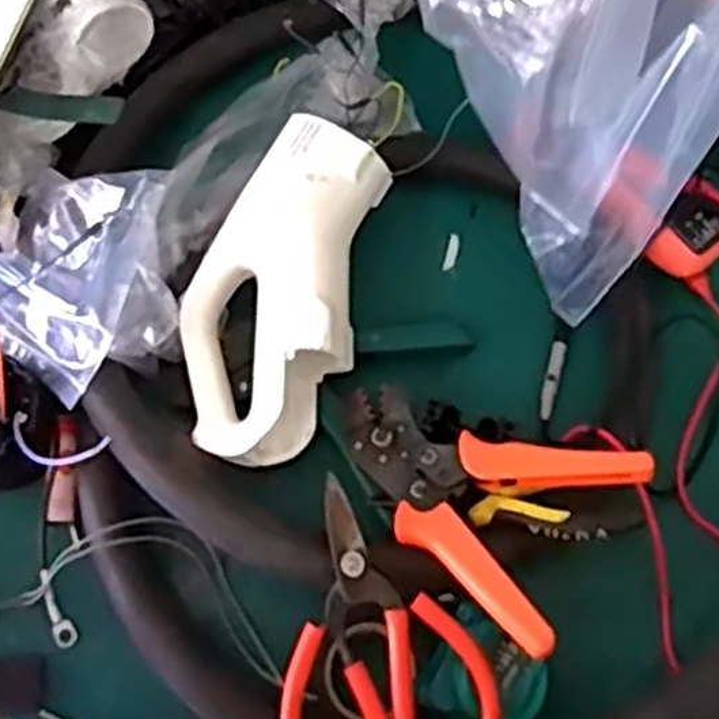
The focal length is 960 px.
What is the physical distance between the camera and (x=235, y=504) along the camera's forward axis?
0.586 meters

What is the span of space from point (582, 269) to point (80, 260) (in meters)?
0.322

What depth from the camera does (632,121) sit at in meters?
0.526

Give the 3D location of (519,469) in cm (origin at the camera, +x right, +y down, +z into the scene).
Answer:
(9.6, 6.3, 59.8)

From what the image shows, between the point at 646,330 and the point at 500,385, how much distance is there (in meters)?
0.104

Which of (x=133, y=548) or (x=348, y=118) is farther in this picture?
(x=348, y=118)

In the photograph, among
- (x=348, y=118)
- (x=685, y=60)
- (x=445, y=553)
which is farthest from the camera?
(x=348, y=118)

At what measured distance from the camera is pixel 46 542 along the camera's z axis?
0.614 m

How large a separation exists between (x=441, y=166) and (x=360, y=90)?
0.282ft

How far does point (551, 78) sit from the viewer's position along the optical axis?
62.1 cm

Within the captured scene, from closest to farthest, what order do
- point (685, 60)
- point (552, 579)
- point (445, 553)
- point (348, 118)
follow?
point (685, 60) → point (445, 553) → point (552, 579) → point (348, 118)

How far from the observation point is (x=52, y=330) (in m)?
0.607

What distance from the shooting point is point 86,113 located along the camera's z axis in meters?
0.637

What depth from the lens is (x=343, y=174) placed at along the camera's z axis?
0.617 m

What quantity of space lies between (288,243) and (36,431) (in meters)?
0.196

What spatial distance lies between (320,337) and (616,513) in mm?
202

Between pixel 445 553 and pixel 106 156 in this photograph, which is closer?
pixel 445 553

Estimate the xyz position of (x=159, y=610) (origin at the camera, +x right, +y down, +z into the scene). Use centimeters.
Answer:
(-11.9, 14.5, 59.8)

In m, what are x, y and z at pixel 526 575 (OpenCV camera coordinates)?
(0.105, 0.132, 0.638)

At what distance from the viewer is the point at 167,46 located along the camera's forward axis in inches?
28.79

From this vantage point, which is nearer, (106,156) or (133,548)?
(133,548)

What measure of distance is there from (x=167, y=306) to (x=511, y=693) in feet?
1.008

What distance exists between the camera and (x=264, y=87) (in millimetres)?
694
